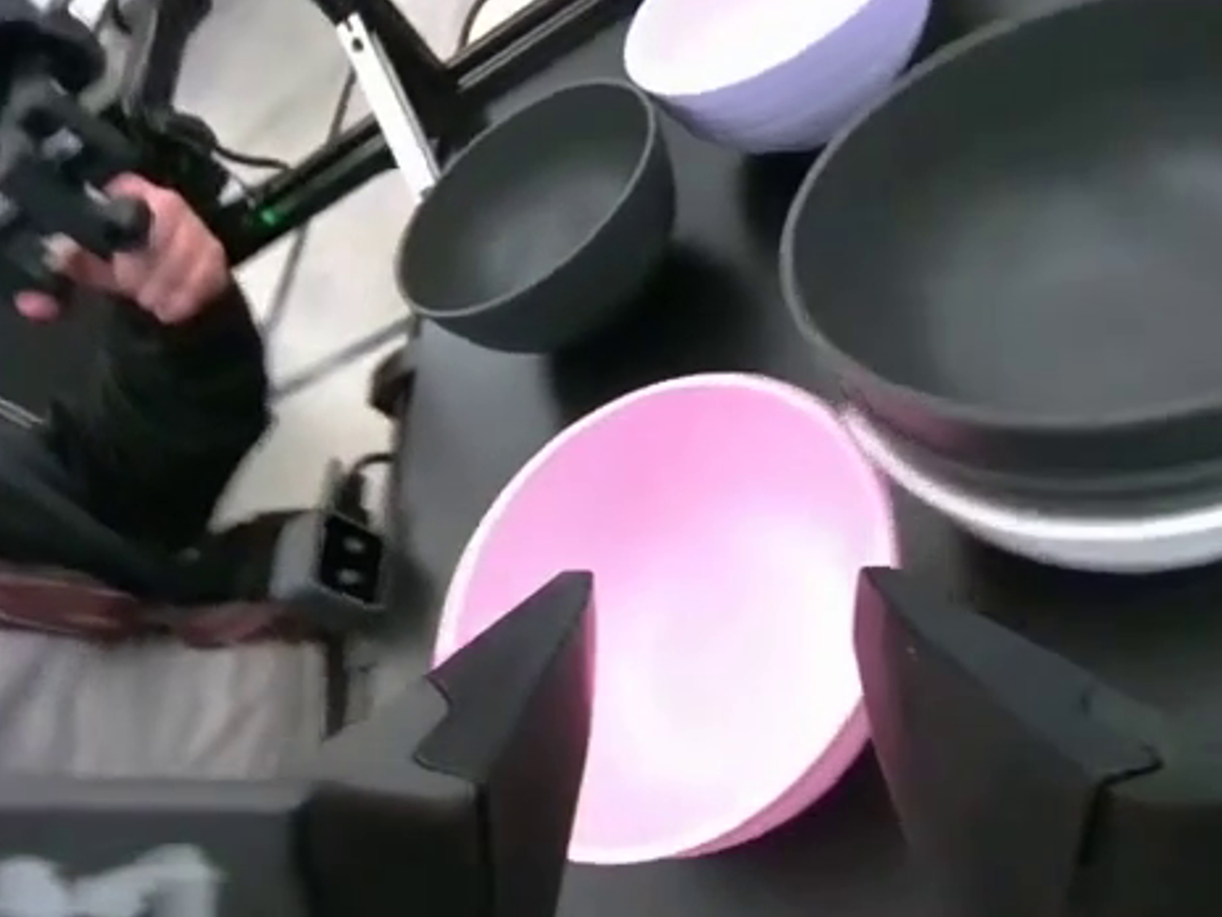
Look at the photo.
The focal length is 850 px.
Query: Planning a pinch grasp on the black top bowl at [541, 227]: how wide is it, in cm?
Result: ~13.7 cm
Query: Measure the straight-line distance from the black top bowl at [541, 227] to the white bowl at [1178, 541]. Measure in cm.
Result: ~35.3 cm
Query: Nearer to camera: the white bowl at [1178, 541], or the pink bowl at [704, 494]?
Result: the white bowl
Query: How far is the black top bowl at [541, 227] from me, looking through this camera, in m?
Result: ~0.455 m
